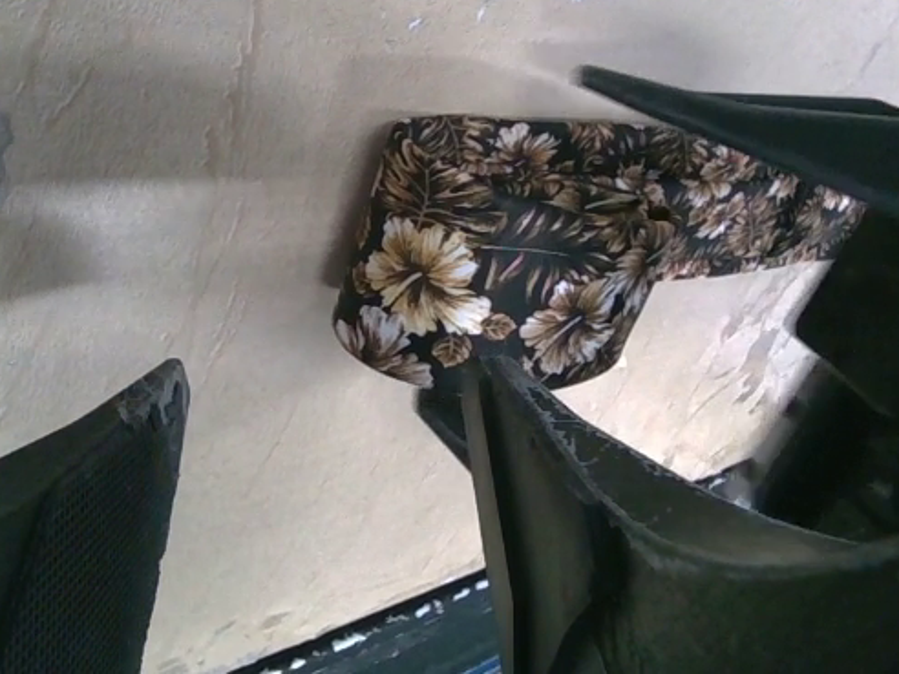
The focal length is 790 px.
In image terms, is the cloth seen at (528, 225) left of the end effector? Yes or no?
no
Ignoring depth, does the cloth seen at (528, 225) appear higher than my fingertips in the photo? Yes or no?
yes
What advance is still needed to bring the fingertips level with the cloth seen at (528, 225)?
0.033 meters
